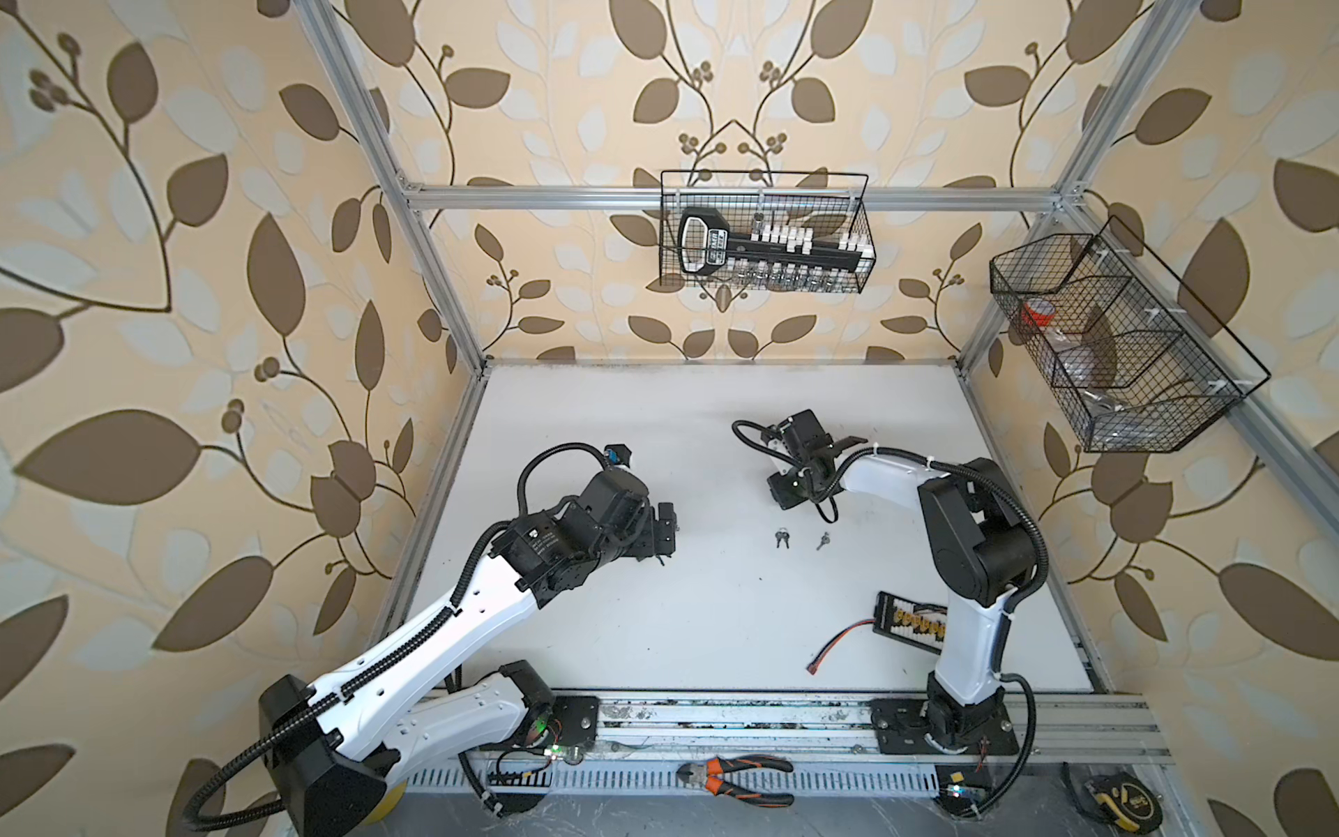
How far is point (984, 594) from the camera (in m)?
0.519
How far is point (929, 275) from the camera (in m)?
1.086
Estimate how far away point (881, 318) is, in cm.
116.9
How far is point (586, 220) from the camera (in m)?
0.989
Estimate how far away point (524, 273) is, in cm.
109.2
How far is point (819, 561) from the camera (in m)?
0.919
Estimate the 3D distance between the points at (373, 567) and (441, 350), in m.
0.483
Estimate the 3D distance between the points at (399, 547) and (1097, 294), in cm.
129.3
